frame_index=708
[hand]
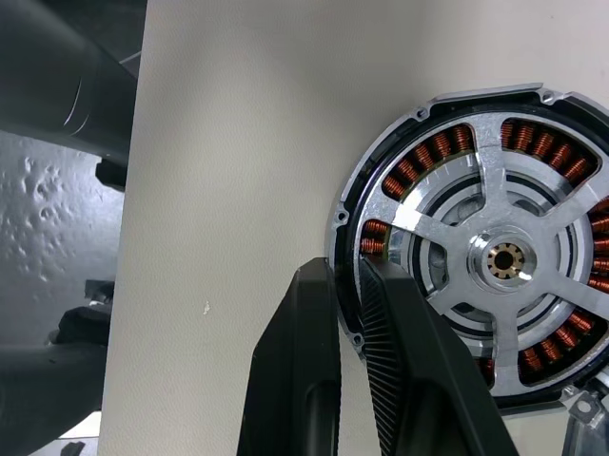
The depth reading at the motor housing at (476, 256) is 95 millimetres.
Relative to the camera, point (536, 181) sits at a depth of 100 millimetres.
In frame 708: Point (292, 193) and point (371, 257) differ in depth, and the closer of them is point (371, 257).
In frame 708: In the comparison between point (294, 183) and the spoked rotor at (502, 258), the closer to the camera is the spoked rotor at (502, 258).
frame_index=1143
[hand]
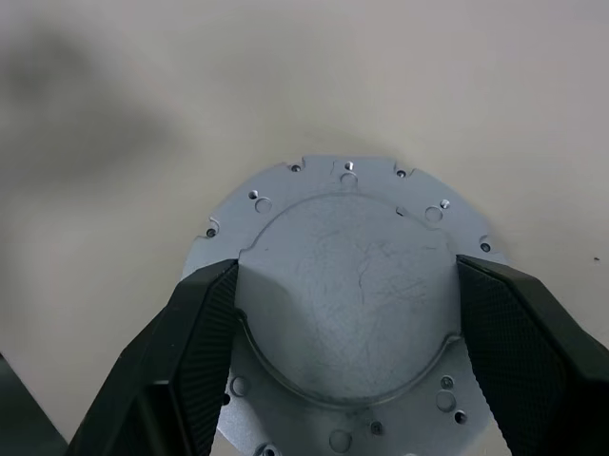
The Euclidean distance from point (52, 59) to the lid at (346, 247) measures 157 millimetres.
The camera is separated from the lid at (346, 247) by 97 millimetres.
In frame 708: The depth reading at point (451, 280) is 98 millimetres.
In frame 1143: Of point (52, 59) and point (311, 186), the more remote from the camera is point (52, 59).
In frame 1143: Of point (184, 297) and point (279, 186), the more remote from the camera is point (279, 186).
